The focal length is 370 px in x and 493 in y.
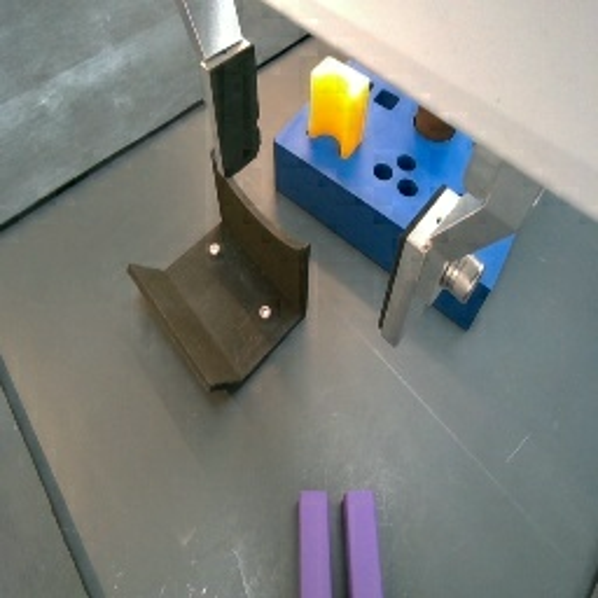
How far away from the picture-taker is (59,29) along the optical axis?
398mm

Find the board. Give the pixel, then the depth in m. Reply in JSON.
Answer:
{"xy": [374, 178], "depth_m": 0.346}

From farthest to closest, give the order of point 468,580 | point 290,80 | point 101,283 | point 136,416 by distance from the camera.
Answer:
point 290,80, point 101,283, point 136,416, point 468,580

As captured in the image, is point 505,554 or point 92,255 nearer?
point 505,554

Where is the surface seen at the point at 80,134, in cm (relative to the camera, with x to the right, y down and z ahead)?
(-23.9, -14.0, 40.9)

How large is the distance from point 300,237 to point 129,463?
221 mm

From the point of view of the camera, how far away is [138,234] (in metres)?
0.381

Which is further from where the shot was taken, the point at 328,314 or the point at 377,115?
the point at 377,115

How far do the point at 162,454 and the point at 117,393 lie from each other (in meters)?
0.059

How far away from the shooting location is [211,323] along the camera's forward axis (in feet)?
1.073

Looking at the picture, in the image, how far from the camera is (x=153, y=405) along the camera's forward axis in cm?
30.1

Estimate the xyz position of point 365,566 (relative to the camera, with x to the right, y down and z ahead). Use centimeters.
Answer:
(4.7, 13.0, 23.4)

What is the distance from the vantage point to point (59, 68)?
39.8 cm

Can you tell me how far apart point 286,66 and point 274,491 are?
433 mm

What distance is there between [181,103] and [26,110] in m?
0.164

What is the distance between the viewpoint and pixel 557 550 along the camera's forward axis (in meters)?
0.256

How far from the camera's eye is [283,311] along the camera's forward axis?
0.332 m

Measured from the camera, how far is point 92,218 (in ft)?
1.283

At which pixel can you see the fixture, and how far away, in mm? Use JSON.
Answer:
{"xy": [227, 295], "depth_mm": 340}
